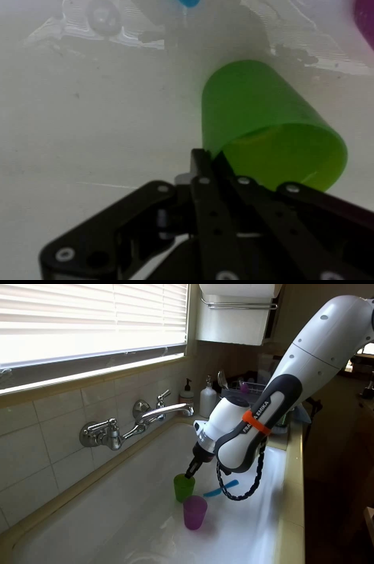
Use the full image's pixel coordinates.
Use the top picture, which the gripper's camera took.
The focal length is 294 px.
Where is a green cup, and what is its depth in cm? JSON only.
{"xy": [249, 100], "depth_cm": 16.3}
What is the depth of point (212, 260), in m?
0.07
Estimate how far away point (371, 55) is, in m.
0.20
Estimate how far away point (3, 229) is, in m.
0.27
